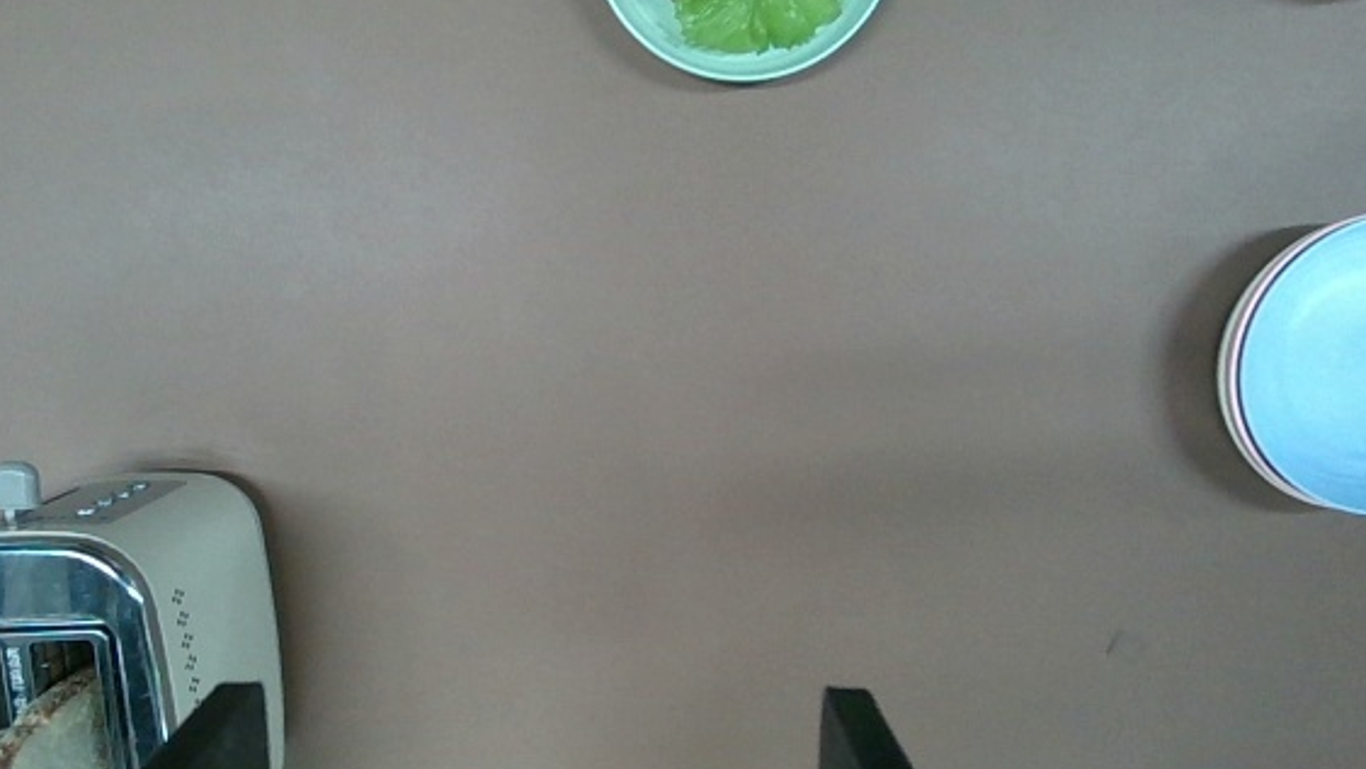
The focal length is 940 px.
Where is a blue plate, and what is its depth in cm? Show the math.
Location: (1308, 365)
Endpoints: (1302, 253), (1302, 493)
Span in the image = 493 - 253 = 240 px
Actual span ≈ 15.8 cm
Depth = focal length · actual span / span in the image = 940 · 15.8 / 240 = 61.9 cm
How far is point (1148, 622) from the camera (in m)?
0.675
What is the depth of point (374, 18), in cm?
62.3
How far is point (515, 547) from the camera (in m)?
0.670
